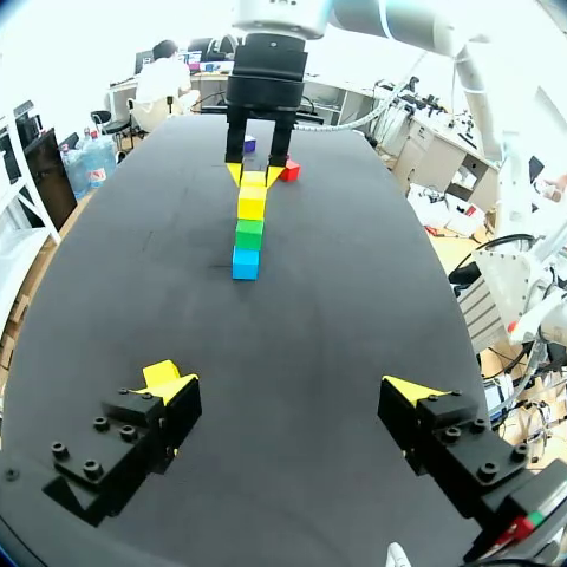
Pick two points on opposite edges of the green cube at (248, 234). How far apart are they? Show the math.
Real size ≈ 3.3 cm
Endpoints: (247, 248), (250, 220)
Size in the image = √((250 − 247)² + (248 − 220)²) = 28 px
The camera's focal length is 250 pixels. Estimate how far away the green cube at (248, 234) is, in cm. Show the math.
Depth = focal length × real size ÷ size in the image = 250 × 3.3 ÷ 28 = 29.5 cm
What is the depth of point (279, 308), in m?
0.30
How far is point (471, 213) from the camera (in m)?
1.74
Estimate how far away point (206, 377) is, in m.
0.23
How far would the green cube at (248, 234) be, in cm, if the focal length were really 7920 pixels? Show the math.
Depth = focal length × real size ÷ size in the image = 7920 × 3.3 ÷ 28 = 933.4 cm
